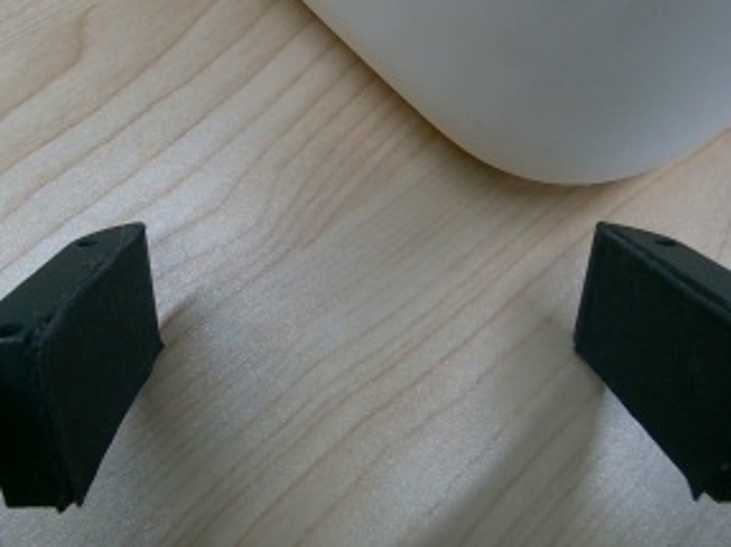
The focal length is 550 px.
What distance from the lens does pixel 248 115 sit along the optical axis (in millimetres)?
125

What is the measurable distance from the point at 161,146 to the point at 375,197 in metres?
0.05

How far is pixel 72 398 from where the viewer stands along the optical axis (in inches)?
2.66

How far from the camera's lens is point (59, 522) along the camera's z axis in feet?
0.29

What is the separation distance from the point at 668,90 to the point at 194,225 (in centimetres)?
8.9

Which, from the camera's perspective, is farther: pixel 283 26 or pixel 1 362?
pixel 283 26

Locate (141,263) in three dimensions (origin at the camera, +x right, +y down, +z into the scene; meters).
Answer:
(-0.037, -0.002, 0.089)

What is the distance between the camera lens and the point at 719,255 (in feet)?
0.40

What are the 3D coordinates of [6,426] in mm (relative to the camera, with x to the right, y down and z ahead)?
(-43, 18, 64)

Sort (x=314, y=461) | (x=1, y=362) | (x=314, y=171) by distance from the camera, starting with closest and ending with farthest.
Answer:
(x=1, y=362)
(x=314, y=461)
(x=314, y=171)

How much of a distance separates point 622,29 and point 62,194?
107 mm

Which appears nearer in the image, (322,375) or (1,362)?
(1,362)

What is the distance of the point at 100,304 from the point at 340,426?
0.154ft

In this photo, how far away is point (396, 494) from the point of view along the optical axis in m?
0.10

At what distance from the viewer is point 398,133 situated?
12.7 centimetres

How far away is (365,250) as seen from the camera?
0.375 ft

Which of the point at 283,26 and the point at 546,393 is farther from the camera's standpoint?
the point at 283,26

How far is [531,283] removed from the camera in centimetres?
11.5

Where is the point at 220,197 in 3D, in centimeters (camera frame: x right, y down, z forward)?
(-3.1, -1.6, 11.6)

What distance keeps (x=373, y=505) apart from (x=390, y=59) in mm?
87

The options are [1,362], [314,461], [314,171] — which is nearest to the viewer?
[1,362]

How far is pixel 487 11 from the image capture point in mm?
88
